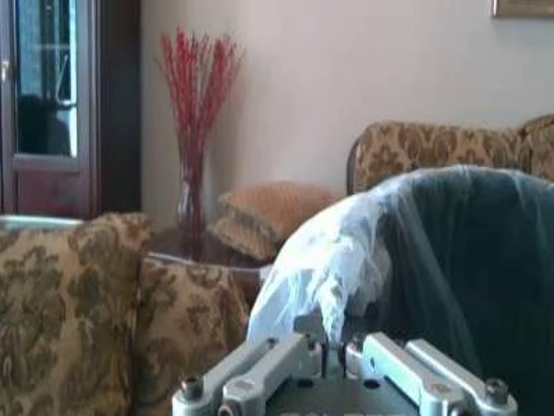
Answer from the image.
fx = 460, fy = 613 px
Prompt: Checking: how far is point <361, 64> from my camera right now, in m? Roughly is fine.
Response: It's about 2.24 m away.

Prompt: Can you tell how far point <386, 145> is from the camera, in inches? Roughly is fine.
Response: It's roughly 77 in from the lens.

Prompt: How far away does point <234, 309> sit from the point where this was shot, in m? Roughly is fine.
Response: Its depth is about 1.00 m.

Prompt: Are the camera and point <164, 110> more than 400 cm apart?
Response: nope

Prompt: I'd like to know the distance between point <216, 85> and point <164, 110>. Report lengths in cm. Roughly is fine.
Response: It comes to 34 cm.

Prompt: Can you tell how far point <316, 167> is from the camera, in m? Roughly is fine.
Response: Estimated at 2.31 m.

